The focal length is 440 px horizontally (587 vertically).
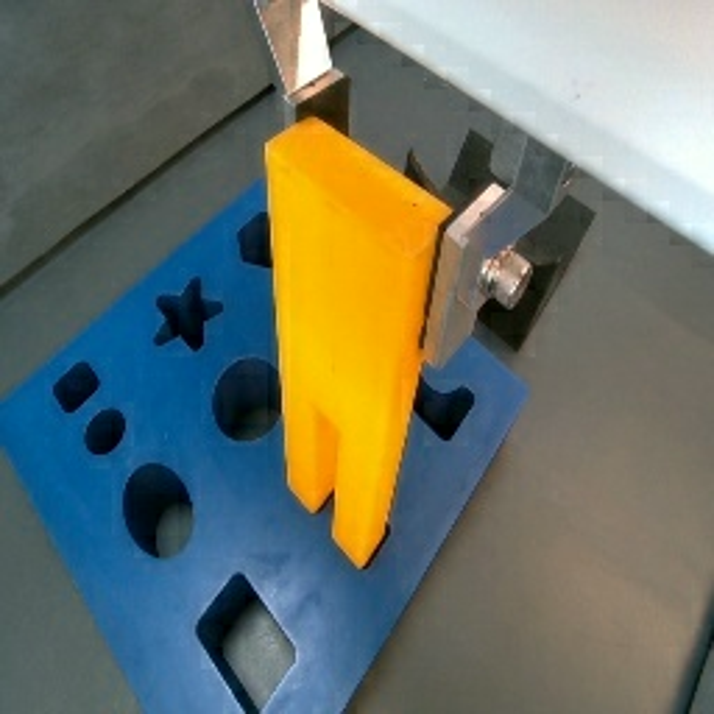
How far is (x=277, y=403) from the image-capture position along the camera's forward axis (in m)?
0.298

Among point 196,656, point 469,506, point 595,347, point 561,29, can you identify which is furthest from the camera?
point 595,347

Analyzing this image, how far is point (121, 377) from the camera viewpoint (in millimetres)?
263

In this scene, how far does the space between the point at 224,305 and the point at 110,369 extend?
7.5 cm

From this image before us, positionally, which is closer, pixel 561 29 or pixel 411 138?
pixel 561 29

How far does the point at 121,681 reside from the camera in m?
0.240

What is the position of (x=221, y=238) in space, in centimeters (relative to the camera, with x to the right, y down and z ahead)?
(-9.0, -6.5, 31.0)

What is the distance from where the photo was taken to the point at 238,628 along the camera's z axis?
0.828 ft

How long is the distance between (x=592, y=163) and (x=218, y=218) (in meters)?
0.288

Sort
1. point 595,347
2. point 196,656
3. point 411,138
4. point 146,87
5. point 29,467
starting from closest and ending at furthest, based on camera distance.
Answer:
point 196,656 → point 29,467 → point 595,347 → point 146,87 → point 411,138

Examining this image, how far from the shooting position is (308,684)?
19.8cm

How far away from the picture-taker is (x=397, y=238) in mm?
105

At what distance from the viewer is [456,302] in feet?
0.364

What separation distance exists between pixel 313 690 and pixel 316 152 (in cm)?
17.4

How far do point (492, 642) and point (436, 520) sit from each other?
72mm

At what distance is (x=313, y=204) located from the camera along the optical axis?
116 millimetres

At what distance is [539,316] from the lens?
0.347 meters

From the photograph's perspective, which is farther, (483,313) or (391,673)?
(483,313)

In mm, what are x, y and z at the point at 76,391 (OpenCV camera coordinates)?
(-173, 15, 276)

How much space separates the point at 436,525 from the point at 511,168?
164 mm

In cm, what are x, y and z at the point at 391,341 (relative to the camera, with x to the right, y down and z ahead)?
(1.2, -0.4, 11.9)

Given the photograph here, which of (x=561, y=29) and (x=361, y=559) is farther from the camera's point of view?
(x=361, y=559)

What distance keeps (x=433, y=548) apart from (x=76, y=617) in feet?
0.685
